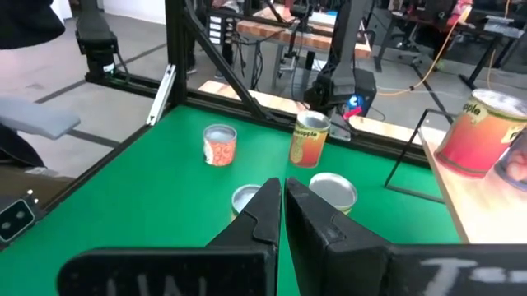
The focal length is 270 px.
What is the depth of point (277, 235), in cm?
6.3
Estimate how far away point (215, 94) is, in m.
0.75
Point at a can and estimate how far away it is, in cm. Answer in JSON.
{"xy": [491, 120], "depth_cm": 31.5}
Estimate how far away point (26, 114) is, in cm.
72.1
